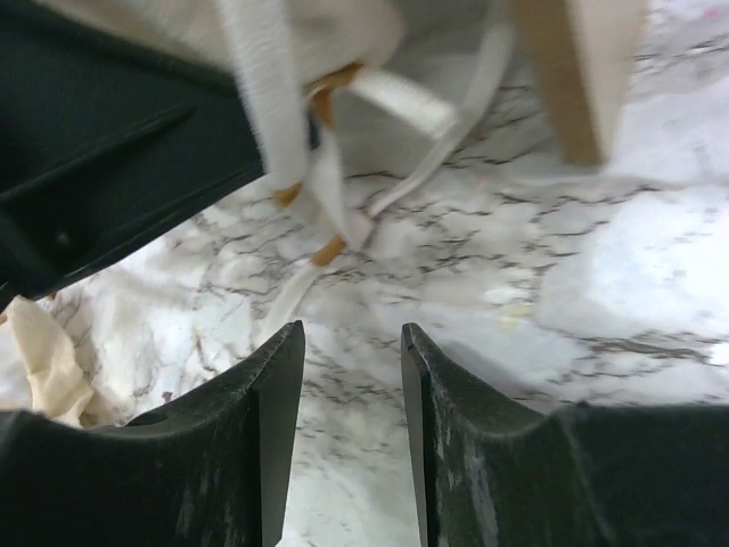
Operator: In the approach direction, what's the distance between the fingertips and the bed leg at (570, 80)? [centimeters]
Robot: ~1.7 cm
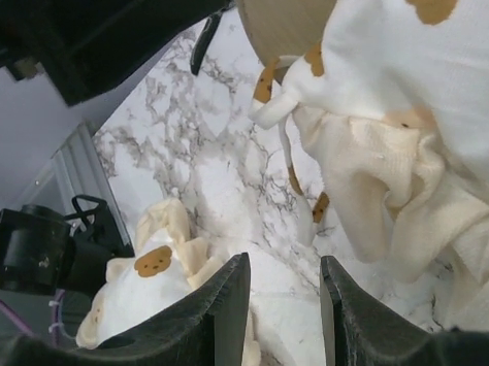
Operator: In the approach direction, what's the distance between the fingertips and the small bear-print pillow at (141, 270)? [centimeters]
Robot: ~13.2 cm
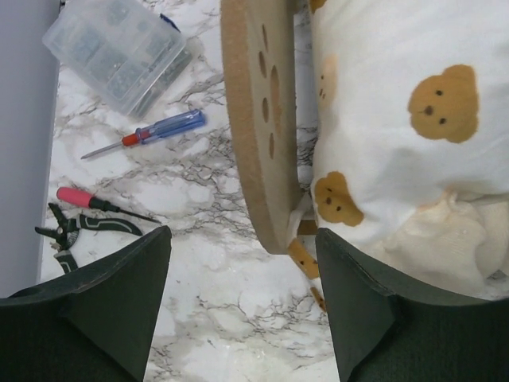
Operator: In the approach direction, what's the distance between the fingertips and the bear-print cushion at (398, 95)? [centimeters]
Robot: ~7.3 cm
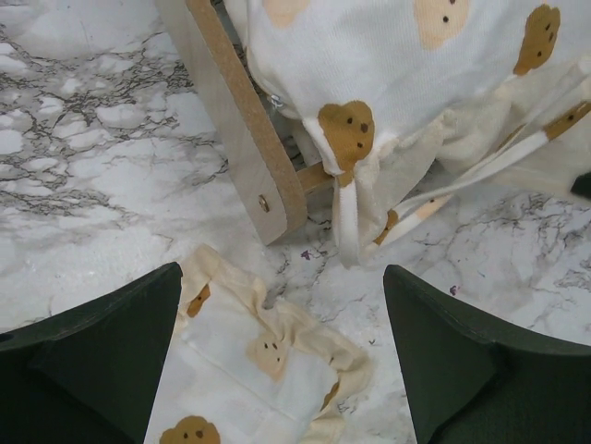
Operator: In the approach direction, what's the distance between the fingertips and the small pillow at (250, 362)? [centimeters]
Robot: ~1.0 cm
